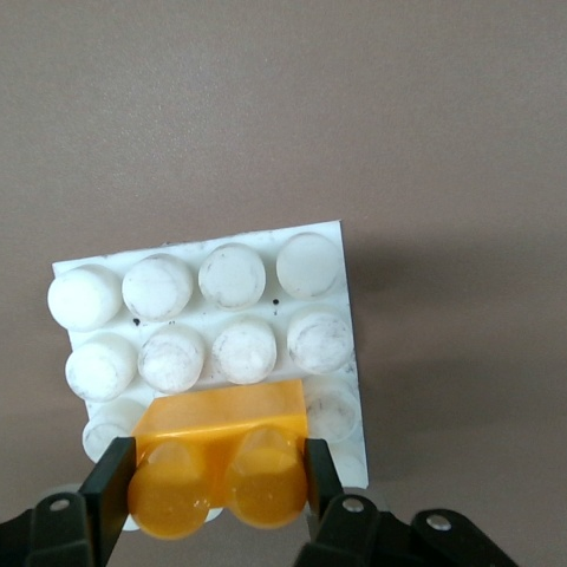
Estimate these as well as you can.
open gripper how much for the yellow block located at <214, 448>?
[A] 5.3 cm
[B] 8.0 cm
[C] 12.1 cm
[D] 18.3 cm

A

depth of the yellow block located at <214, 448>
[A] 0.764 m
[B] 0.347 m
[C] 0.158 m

C

